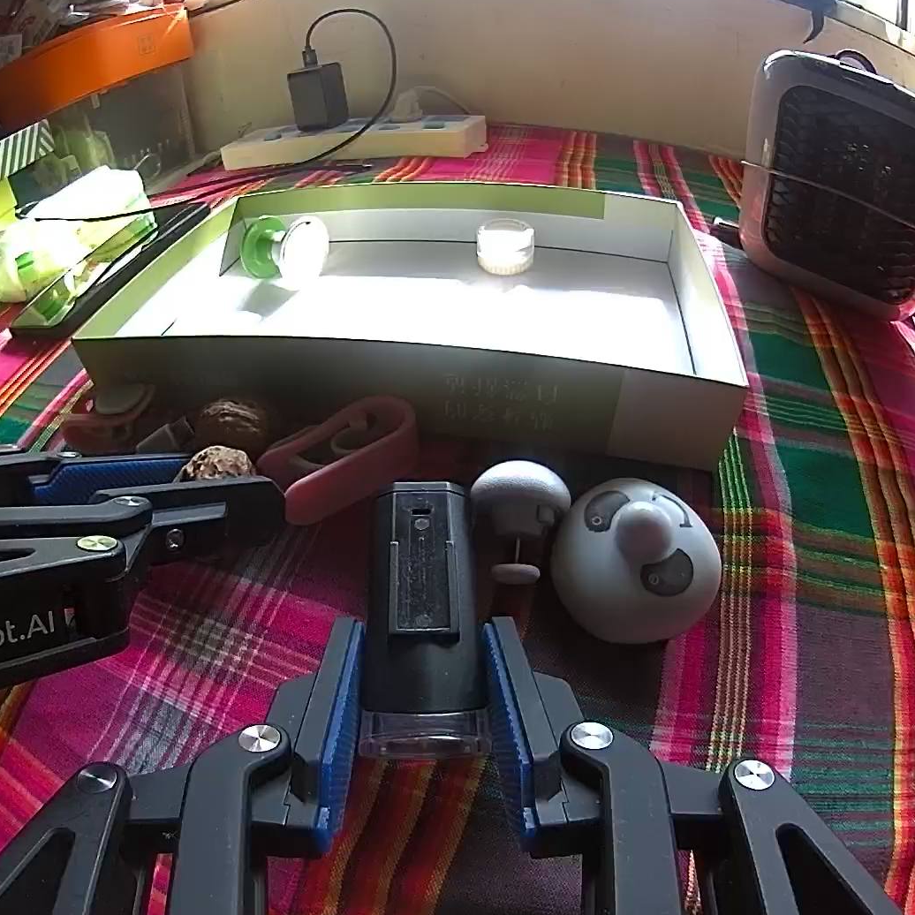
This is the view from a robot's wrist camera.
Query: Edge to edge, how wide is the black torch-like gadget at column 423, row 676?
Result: About 0.9 inches
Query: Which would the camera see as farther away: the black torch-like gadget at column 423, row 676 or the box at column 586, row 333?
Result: The box
